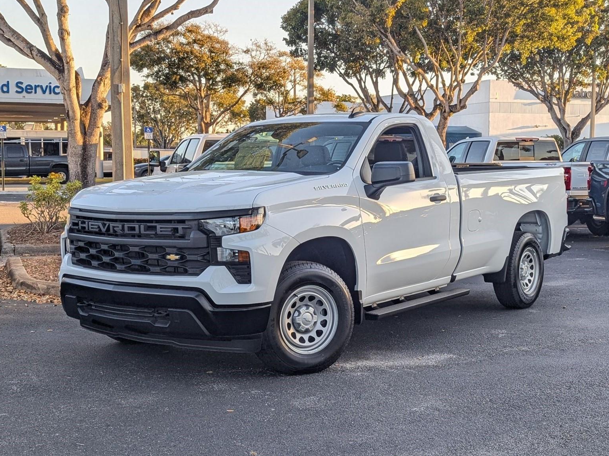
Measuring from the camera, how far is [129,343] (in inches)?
240

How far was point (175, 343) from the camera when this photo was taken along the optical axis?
4.97 metres

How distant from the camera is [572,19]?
26.2 meters

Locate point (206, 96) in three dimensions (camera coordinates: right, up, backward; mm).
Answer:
(-5815, 7851, -42376)

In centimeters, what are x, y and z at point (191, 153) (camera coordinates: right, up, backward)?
(-291, 193, -1831)

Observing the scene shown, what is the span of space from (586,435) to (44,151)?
3894cm

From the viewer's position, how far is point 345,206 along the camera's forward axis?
5.48 m

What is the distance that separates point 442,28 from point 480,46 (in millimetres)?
2275

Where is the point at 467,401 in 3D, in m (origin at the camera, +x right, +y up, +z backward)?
(1.08, -1.15, -4.72)

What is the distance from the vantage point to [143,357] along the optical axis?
5.76 meters

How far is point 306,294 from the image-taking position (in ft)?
17.3

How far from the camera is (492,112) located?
52.7 meters

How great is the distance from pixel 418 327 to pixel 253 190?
2697mm

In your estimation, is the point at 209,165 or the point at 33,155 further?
the point at 33,155

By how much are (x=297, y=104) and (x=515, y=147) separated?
1435 inches

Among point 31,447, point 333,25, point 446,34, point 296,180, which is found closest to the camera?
point 31,447

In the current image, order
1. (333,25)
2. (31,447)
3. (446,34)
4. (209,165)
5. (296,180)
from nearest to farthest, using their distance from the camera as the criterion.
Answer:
(31,447) < (296,180) < (209,165) < (446,34) < (333,25)

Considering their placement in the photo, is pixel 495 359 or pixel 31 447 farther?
pixel 495 359

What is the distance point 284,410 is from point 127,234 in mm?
1651

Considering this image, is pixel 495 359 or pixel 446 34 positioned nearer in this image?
pixel 495 359

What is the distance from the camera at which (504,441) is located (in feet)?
13.3

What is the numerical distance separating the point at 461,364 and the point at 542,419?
1.24m

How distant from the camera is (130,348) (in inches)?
237
